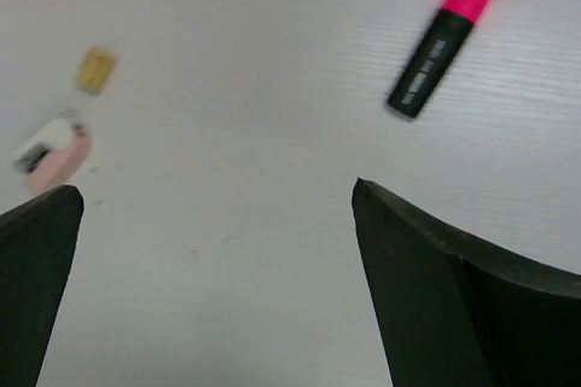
**In the left-right direction, how far is the small tan eraser located at (x=98, y=64) from the fingers?
A) 10.3 centimetres left
B) 10.3 centimetres right**
A)

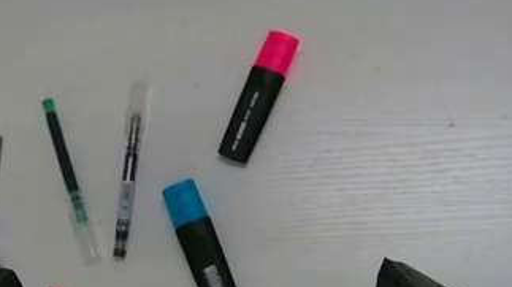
**In the left-right direction, how far is the blue-capped marker from the fingers?**
1.2 centimetres left

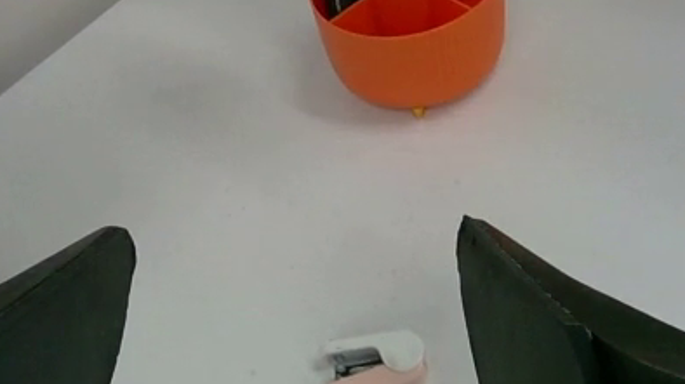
**In the left-right direction, how far is the round orange plastic tub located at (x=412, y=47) from the fingers?
A) 7.3 centimetres left
B) 7.3 centimetres right**
B)

